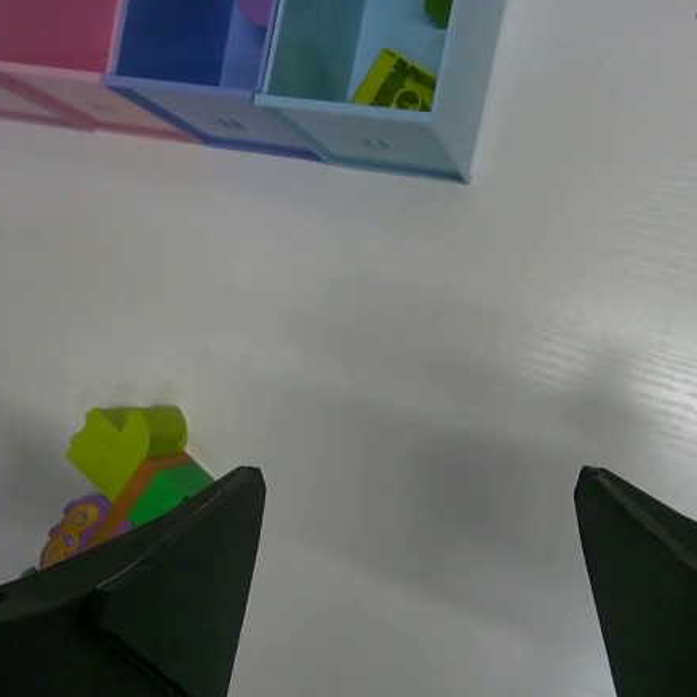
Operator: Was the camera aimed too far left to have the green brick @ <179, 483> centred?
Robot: no
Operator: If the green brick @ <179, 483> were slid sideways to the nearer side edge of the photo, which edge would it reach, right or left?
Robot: left
